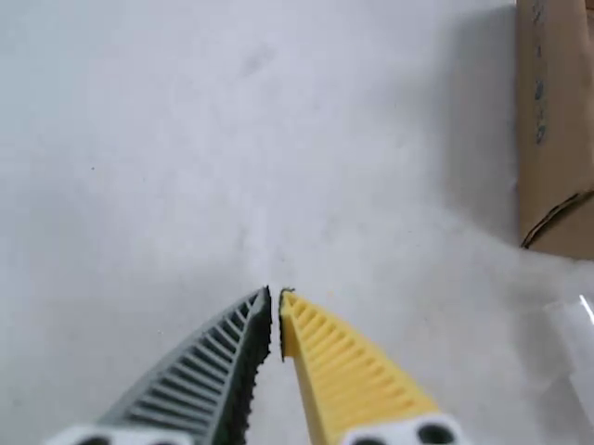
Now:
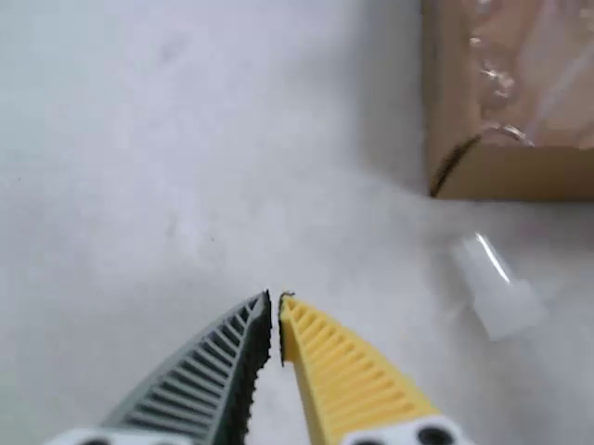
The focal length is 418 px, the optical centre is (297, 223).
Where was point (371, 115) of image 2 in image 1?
[459, 152]
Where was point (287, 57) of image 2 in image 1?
[372, 83]
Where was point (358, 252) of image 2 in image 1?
[436, 299]
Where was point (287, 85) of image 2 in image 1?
[370, 112]
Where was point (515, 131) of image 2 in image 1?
out of view
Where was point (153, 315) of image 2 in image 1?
hidden
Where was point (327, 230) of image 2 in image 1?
[401, 269]
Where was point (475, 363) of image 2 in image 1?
out of view
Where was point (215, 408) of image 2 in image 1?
on the gripper
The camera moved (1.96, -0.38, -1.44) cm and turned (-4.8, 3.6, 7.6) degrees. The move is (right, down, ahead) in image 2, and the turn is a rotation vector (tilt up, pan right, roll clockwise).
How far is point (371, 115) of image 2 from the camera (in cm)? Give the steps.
Same point in image 1: (459, 152)
Lens distortion: small
Without the rotation = (459, 152) rotated by (4.8, -3.6, -7.6) degrees = (419, 98)
Parallax in x = 419 − 371 = 48 px
Pixels from centre = 419 − 297 = 122 px
Depth = (focal length × move right − pixels from centre × move ahead) / parallax = (418 × 1.96 − 122 × (-1.44)) / 48 = (819.28 − (-175.68)) / 48 = 994.96 / 48 = 20.7 cm
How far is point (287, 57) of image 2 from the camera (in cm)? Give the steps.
Same point in image 1: (372, 83)
Lens distortion: small
Without the rotation = (372, 83) rotated by (4.8, -3.6, -7.6) degrees = (325, 37)
Parallax in x = 325 − 287 = 38 px
Pixels from centre = 325 − 297 = 28 px
Depth = (focal length × move right − pixels from centre × move ahead) / parallax = (418 × 1.96 − 28 × (-1.44)) / 38 = (819.28 − (-40.32)) / 38 = 859.6 / 38 = 22.6 cm
